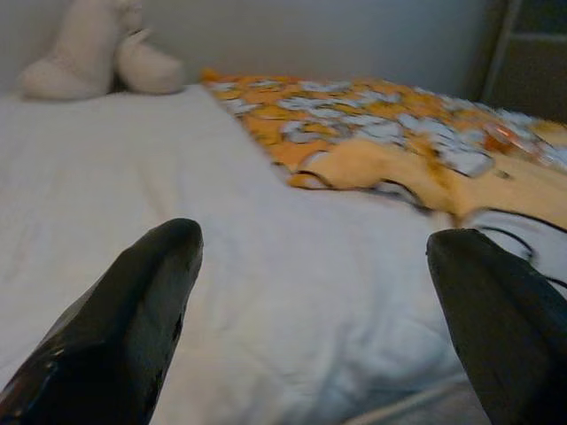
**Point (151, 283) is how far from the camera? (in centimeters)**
6.9 cm

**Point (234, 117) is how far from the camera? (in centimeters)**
92.2 cm

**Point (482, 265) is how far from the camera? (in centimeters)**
7.8 cm

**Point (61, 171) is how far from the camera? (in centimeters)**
60.8 cm

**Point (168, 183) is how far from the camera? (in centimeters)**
58.1 cm

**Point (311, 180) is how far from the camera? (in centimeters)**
58.7 cm

